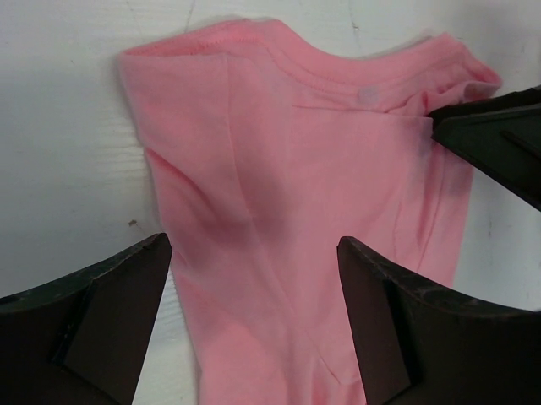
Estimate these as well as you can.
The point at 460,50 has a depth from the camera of 0.243 m.
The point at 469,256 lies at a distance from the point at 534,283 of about 0.144 m.
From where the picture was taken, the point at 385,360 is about 0.092 m away.
